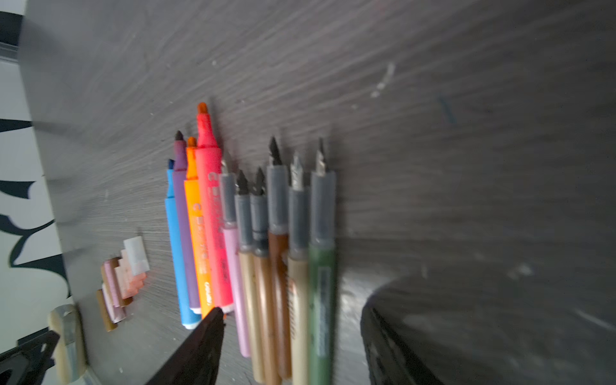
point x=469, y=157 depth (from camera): 2.7 in
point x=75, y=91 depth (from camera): 11.4 in
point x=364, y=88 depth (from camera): 3.3 in
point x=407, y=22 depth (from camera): 2.9 in
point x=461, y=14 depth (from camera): 2.6 in
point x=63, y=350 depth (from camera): 19.4 in
